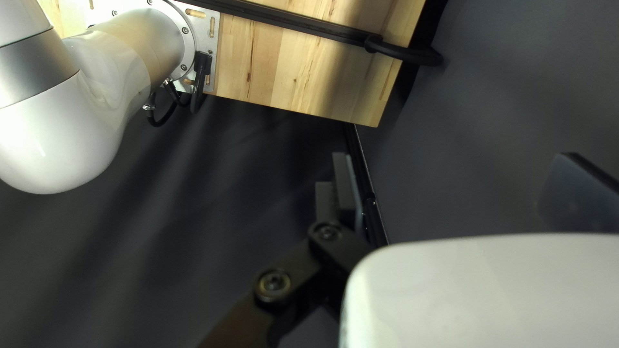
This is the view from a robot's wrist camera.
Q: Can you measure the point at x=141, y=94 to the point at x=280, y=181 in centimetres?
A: 52.5cm.
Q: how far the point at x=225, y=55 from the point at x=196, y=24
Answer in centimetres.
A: 5.8cm.
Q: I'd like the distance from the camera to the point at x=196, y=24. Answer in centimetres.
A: 50.0cm.
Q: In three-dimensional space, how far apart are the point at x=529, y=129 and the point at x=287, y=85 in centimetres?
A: 34.4cm.
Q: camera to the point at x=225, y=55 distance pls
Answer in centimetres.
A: 52.8cm.
